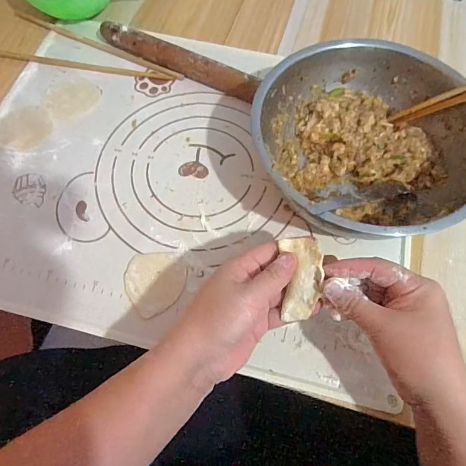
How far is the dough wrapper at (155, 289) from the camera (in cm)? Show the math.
Opposite edges: (152, 252), (152, 317)
Physical span ≈ 6.4 cm
Apparent span = 317 - 252 = 65 px
Focal length ≈ 360 px
Distance = focal length * physical span / apparent span = 360 * 6.4 / 65 = 35.4 cm
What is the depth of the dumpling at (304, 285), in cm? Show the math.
Opposite edges: (300, 237), (303, 320)
Physical span ≈ 6.8 cm
Apparent span = sqrt((303 - 300)^2 + (320 - 237)^2) = 83 px
Distance = focal length * physical span / apparent span = 360 * 6.8 / 83 = 29.5 cm
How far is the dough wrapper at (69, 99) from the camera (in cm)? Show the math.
Opposite edges: (47, 112), (98, 87)
Physical span ≈ 7.1 cm
Apparent span = sqrt((98 - 47)^2 + (112 - 87)^2) = 57 px
Distance = focal length * physical span / apparent span = 360 * 7.1 / 57 = 44.8 cm
